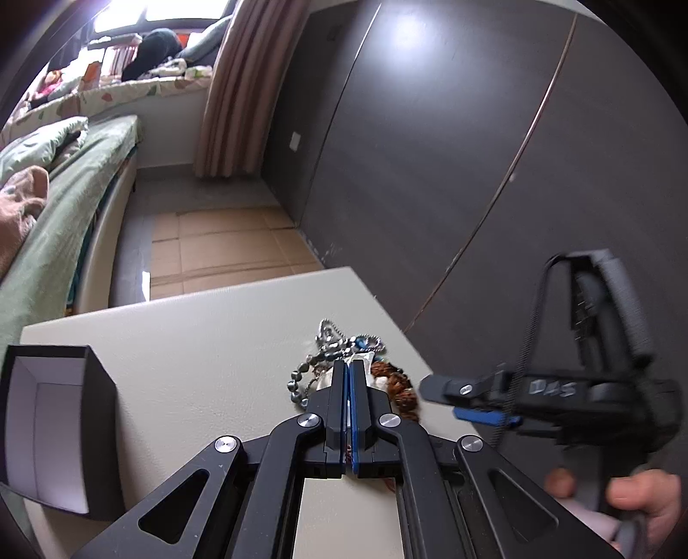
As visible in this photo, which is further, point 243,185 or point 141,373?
point 243,185

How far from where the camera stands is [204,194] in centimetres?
120.5

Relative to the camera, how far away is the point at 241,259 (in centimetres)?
95.3

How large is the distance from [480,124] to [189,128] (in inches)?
57.80

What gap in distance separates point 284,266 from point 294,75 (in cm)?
109.1

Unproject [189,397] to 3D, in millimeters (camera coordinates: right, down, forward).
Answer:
(-123, 78, 173)

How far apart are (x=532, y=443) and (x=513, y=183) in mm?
587

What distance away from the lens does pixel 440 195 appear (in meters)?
0.588

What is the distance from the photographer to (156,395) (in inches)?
6.32

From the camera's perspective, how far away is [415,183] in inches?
25.22

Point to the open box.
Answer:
[52, 434]

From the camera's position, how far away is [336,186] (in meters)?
0.921

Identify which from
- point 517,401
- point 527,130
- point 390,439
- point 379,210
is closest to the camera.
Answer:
point 390,439

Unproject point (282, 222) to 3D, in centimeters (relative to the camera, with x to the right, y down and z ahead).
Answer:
(-30.9, -37.1, 122.2)

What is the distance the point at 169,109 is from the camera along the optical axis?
2.991 ft

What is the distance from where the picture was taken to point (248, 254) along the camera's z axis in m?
0.988

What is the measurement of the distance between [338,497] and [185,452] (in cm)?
11.7

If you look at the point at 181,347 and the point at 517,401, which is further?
the point at 181,347
